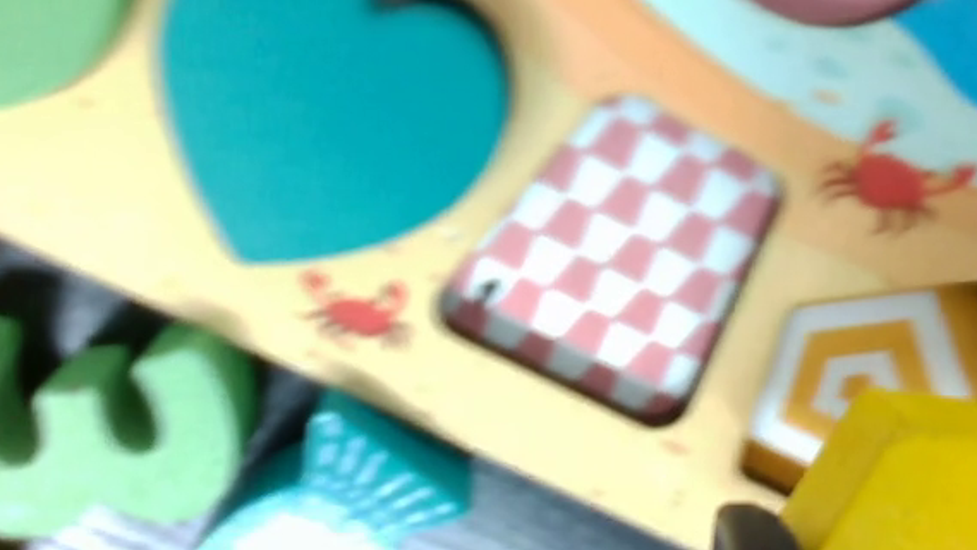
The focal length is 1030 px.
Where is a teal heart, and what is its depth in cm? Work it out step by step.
Pixel: (340, 112)
Edge pixels: (172, 120), (486, 26)
Size in the image = sqrt((486 - 172)^2 + (120 - 26)^2) = 328 px
True size: about 3.4 cm
Distance = focal length * true size / size in the image = 1030 * 3.4 / 328 = 10.7 cm
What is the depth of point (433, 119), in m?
0.109
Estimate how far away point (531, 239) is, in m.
0.125
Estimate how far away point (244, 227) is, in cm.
11.3
